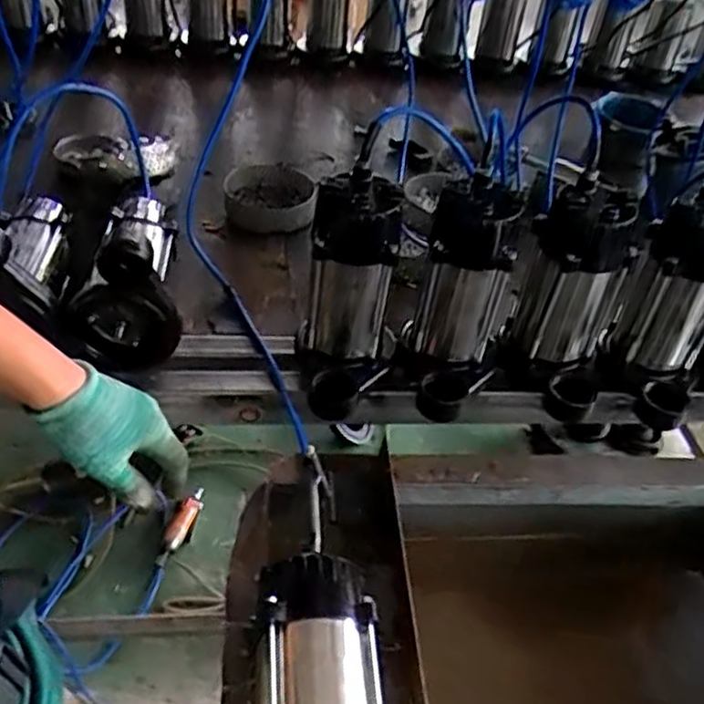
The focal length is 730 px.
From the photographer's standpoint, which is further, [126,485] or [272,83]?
[272,83]

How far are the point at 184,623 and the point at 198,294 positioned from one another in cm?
64.0

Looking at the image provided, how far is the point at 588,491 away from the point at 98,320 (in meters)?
0.564

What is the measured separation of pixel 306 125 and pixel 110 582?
0.972m

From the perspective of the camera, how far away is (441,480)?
76.6 centimetres

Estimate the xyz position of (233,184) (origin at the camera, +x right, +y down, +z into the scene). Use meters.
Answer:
(-0.178, -0.252, 1.105)

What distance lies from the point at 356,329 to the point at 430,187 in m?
0.456

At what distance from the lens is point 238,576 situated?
666mm

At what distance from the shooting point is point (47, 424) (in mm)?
552

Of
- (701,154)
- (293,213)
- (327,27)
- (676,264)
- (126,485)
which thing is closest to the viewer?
(126,485)

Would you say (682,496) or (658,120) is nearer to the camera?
(682,496)

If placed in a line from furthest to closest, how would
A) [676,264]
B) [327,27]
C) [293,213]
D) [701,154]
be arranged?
1. [327,27]
2. [701,154]
3. [293,213]
4. [676,264]

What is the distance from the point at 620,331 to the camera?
94.3 cm

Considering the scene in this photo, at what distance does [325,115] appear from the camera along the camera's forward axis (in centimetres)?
132.5

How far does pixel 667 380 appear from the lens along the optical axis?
0.874 meters

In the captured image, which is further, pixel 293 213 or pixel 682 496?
pixel 293 213

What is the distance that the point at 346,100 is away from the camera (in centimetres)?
140.4

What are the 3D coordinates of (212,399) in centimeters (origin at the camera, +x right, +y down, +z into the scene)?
(-16.0, 5.5, 83.8)

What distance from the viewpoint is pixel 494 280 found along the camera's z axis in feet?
2.546

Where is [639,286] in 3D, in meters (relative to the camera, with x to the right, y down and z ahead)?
(0.350, -0.079, 0.894)

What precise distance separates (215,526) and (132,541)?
0.581ft

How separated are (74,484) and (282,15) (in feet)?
3.469

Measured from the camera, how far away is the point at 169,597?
1.458 metres
